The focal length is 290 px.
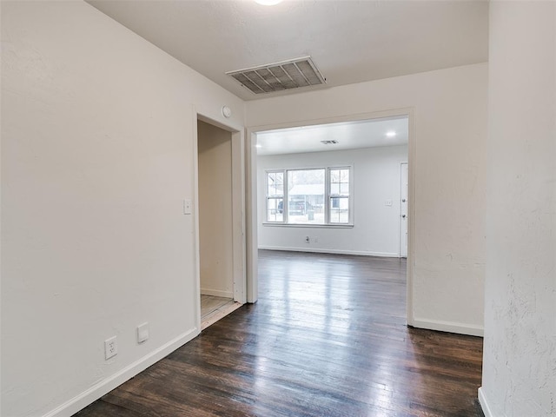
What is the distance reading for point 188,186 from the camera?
8.17ft

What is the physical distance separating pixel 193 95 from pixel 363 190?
4670 millimetres

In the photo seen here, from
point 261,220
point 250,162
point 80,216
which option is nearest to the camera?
point 80,216

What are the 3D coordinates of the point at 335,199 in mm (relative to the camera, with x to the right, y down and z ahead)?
(1326, -209, 6648)

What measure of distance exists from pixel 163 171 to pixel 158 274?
0.79m

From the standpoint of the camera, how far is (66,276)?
1592 mm

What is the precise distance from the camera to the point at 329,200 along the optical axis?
6691 millimetres

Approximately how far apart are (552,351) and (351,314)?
7.23ft

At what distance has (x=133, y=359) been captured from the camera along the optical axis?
79.3 inches

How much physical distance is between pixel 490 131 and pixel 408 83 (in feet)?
4.38

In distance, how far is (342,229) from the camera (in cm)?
654

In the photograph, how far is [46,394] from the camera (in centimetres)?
151

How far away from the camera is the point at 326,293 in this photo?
3.78m

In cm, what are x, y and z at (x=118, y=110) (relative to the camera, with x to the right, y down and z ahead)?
(-104, -64, 189)

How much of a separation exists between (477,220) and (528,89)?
1680mm

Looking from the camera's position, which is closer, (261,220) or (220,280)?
(220,280)

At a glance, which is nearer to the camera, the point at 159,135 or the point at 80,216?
the point at 80,216

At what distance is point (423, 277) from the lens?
2.71 metres

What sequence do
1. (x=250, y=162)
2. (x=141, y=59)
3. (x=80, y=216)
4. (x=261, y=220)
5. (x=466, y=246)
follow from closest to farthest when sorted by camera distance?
(x=80, y=216)
(x=141, y=59)
(x=466, y=246)
(x=250, y=162)
(x=261, y=220)

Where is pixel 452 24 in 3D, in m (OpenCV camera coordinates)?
(1.15, -1.21, 1.91)

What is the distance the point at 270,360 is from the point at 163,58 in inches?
96.5

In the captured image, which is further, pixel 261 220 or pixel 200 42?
pixel 261 220

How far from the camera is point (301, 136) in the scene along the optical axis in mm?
5066
